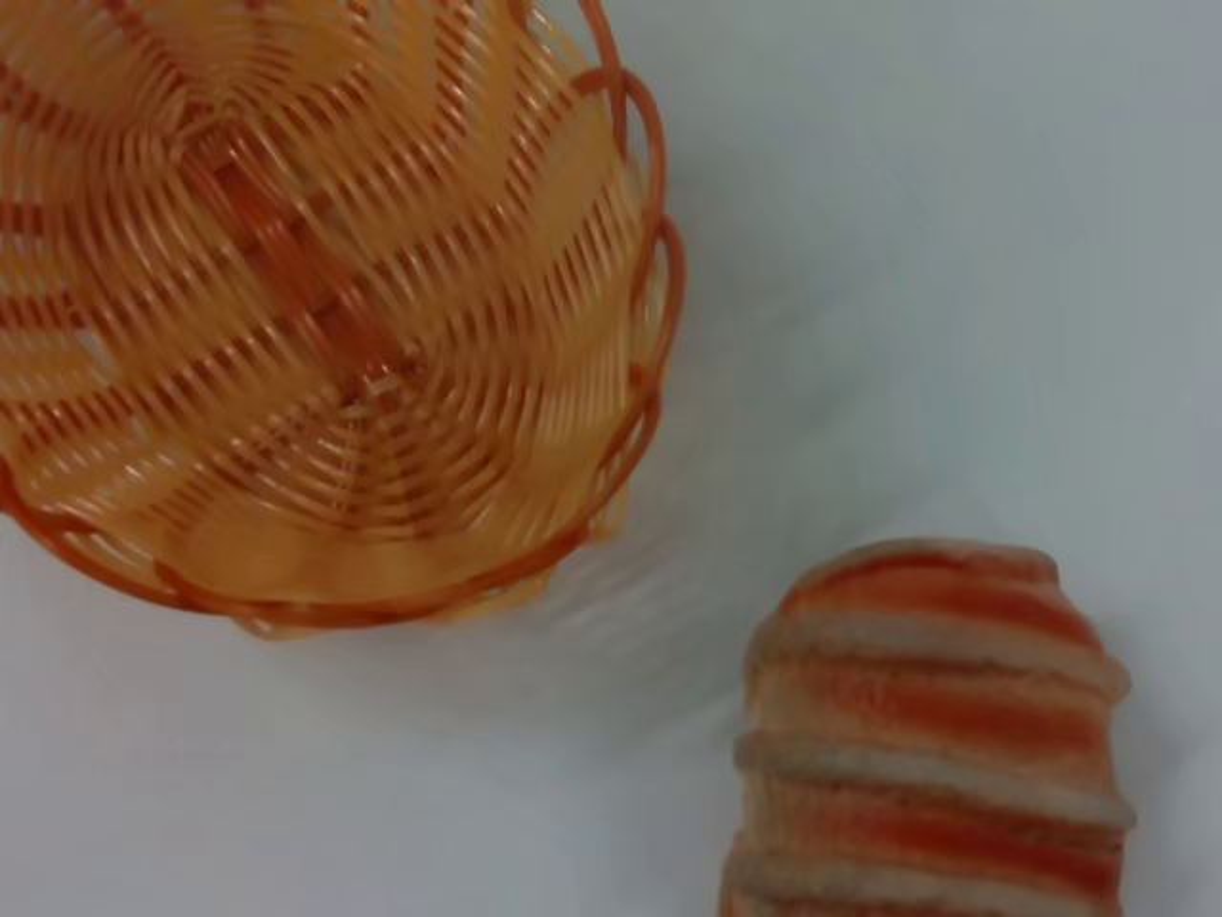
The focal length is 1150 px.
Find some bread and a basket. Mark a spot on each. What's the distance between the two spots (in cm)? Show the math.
Bread: pixel (927, 736), depth ≈ 17.0 cm
Basket: pixel (327, 306), depth ≈ 22.8 cm
Gap across the image ≈ 12.4 cm
Depth gap = 22.8 - 17.0 = 5.8 cm
Distance = sqrt(gap across the image^2 + depth gap^2) = sqrt(12.4^2 + 5.8^2) = 13.7 cm
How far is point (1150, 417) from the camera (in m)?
0.229
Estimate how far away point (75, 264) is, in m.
0.229
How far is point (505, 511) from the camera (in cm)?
20.5
